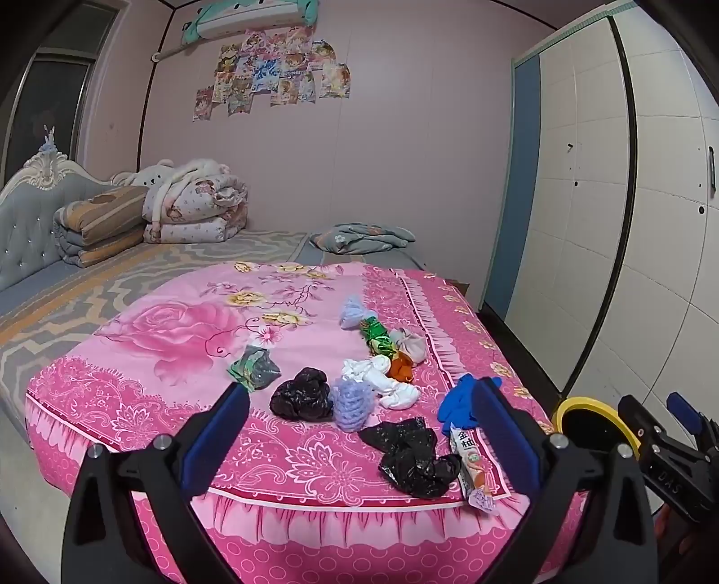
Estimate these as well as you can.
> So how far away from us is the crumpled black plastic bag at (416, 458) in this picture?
~22.4 cm
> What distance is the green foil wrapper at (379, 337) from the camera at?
~49.3 cm
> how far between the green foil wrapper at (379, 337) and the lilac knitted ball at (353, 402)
~20.3 cm
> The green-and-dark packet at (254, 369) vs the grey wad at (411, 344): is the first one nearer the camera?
yes
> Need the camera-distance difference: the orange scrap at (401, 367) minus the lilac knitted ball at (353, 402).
~12.1 cm
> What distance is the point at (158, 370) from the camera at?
~34.6 cm
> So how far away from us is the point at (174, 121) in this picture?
~146.9 cm
